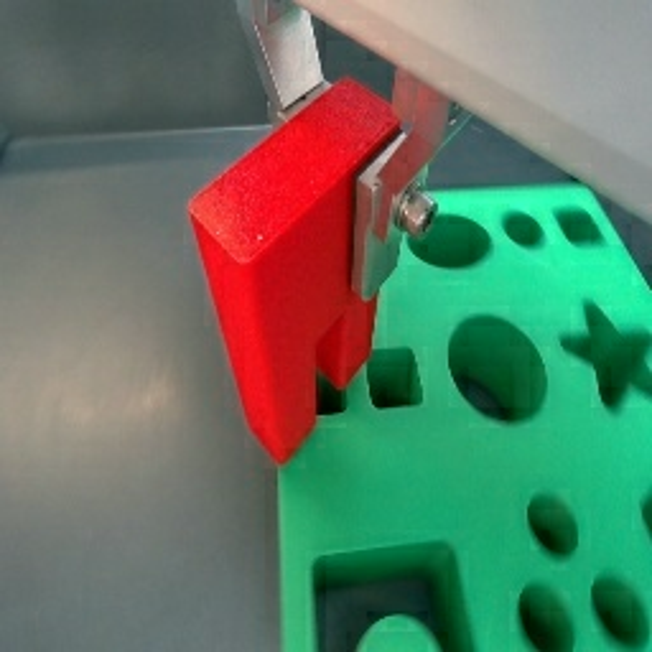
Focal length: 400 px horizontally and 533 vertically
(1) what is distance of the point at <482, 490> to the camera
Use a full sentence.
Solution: The camera is separated from the point at <482, 490> by 7.2 in.
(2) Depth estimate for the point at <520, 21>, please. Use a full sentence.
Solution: Seen from the camera, the point at <520, 21> lies at a depth of 2.5 in.
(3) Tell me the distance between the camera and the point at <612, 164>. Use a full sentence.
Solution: The distance between the camera and the point at <612, 164> comes out to 2.5 in.
